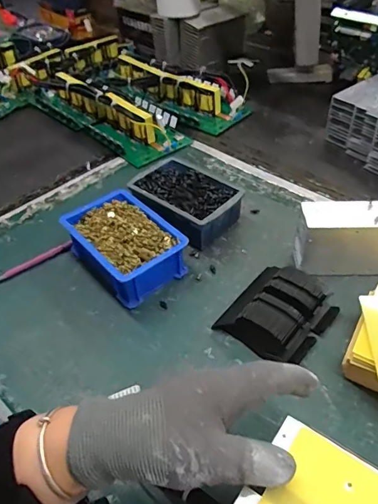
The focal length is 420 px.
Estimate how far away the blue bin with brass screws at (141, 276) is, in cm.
52.8
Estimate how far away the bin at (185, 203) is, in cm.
59.1
